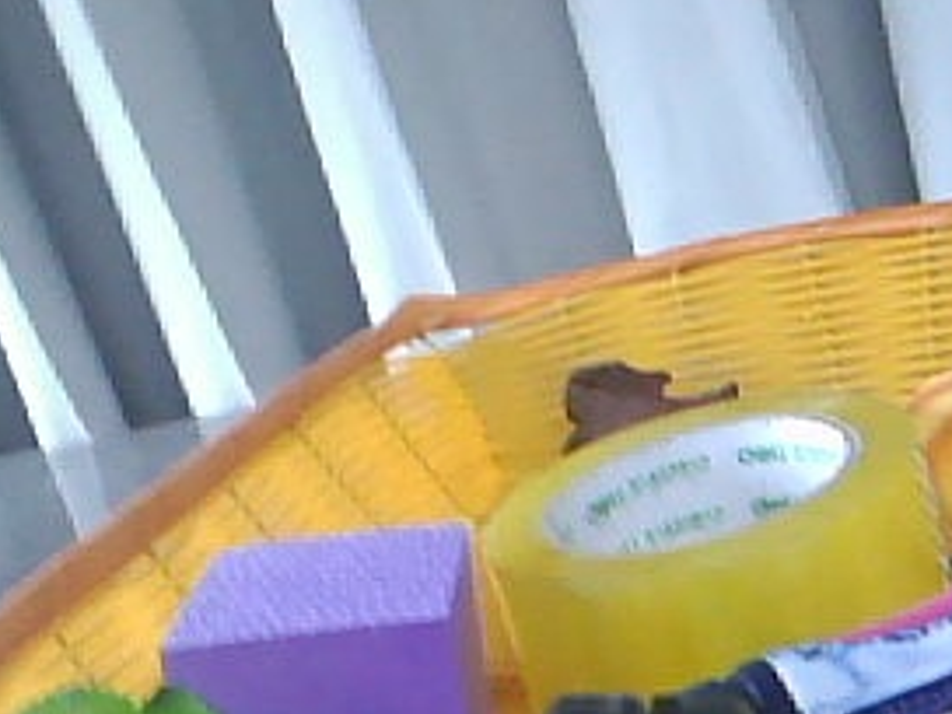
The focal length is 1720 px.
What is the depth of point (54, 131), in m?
0.82
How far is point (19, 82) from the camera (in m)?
0.81
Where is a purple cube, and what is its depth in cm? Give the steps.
Pixel: (330, 649)
Opposite edges: (170, 681), (480, 652)
Apparent span = √((480 - 170)² + (681 - 652)²) = 311 px
Actual span ≈ 6.2 cm
Distance = focal length · actual span / apparent span = 1720 · 6.2 / 311 = 34.3 cm
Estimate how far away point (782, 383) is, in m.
0.58
